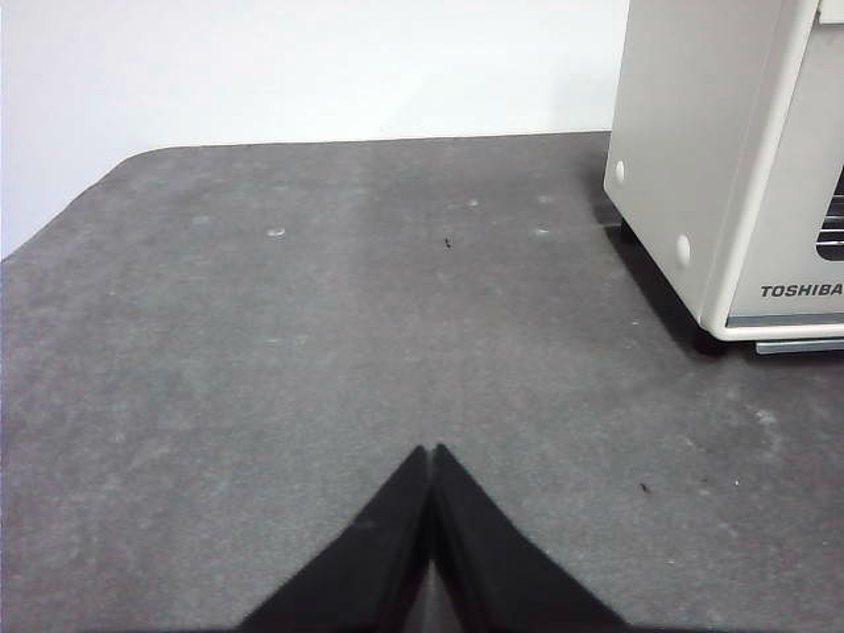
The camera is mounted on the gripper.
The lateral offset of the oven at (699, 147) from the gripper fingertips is 13.7 cm to the right.
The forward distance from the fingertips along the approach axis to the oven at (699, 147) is 21.6 cm.
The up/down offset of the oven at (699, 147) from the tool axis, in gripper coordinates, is 4.5 cm up.
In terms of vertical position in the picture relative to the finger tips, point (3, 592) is further down.
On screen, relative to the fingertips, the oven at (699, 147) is higher.
